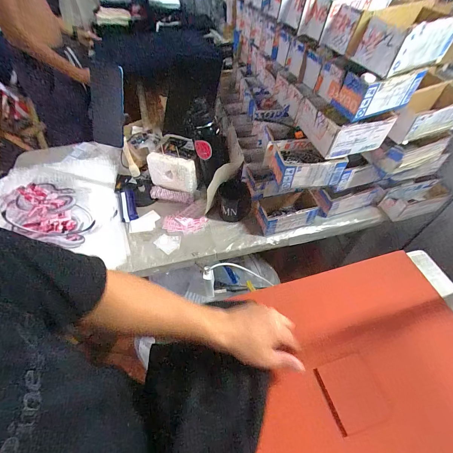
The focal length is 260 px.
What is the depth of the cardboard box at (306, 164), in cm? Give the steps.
Edge pixels: (266, 165), (347, 159)
True size ≈ 19.4 cm
Size in the image = √((347 − 266)² + (165 − 159)²) = 81 px
Distance = focal length × true size ÷ size in the image = 260 × 19.4 ÷ 81 = 62.3 cm
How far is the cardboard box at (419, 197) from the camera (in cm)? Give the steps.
Edge pixels: (379, 208), (448, 189)
True size ≈ 21.0 cm
Size in the image = √((448 − 379)² + (208 − 189)²) = 72 px
Distance = focal length × true size ÷ size in the image = 260 × 21.0 ÷ 72 = 75.8 cm
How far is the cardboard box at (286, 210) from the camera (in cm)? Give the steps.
Edge pixels: (256, 219), (316, 204)
True size ≈ 18.0 cm
Size in the image = √((316 − 256)² + (219 − 204)²) = 62 px
Distance = focal length × true size ÷ size in the image = 260 × 18.0 ÷ 62 = 75.5 cm
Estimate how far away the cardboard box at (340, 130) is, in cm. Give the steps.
Edge pixels: (296, 117), (387, 136)
True size ≈ 21.2 cm
Size in the image = √((387 − 296)² + (136 − 117)²) = 93 px
Distance = focal length × true size ÷ size in the image = 260 × 21.2 ÷ 93 = 59.3 cm
